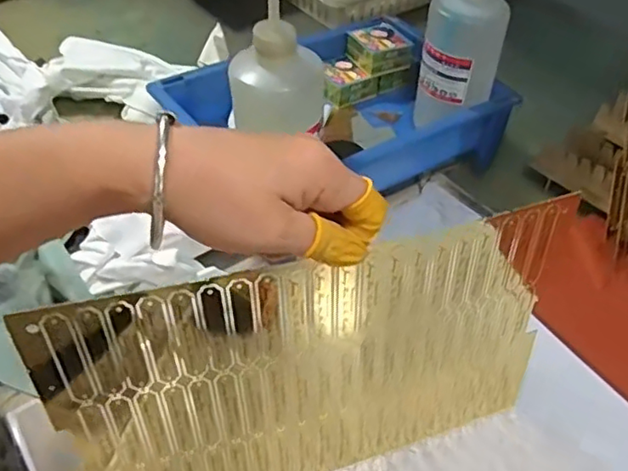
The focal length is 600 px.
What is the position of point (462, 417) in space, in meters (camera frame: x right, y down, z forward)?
(0.107, 0.131, 0.427)

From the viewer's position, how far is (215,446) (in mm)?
353

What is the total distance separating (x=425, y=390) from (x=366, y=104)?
0.379 meters

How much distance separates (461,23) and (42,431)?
0.478 metres

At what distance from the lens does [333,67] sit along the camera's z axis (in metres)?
0.670

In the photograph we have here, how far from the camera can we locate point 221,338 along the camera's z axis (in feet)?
0.979

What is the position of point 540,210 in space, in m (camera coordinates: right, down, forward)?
(0.124, -0.014, 0.322)

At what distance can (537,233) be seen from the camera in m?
0.332

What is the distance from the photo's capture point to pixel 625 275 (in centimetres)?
53.4

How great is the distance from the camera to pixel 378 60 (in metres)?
0.650

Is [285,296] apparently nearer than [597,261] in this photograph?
Yes

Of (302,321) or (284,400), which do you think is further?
(284,400)

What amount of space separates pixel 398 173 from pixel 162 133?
353 millimetres

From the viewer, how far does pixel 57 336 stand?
0.271 metres

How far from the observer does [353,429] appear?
0.387 m

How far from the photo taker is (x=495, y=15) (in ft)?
1.752

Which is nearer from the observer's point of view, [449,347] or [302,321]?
[302,321]

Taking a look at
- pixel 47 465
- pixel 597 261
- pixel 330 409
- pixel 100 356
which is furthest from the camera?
pixel 597 261

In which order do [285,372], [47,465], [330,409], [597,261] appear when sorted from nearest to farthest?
[285,372], [330,409], [47,465], [597,261]

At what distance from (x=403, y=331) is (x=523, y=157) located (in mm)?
370

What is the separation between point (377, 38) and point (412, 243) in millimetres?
428

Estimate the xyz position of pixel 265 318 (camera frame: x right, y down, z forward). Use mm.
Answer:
(-24, 41, 298)

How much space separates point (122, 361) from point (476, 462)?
0.847 feet
